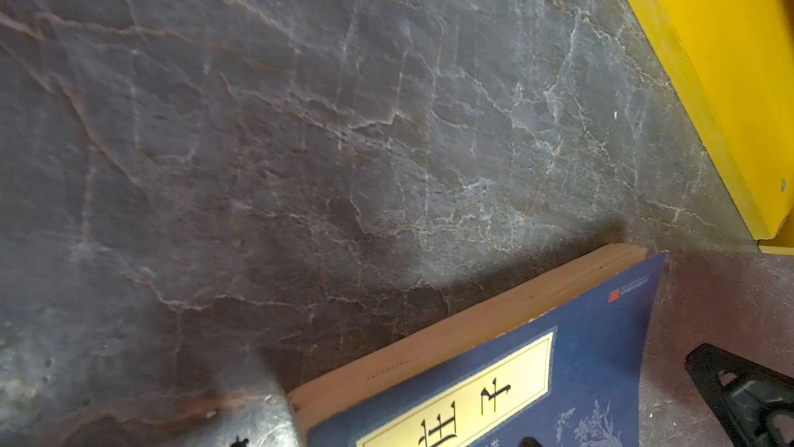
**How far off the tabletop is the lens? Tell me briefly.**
The camera is at 0.11 meters.

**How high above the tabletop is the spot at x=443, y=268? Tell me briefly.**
Its height is 0.00 meters.

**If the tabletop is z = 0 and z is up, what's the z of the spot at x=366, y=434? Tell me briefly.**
Its height is 0.02 meters.

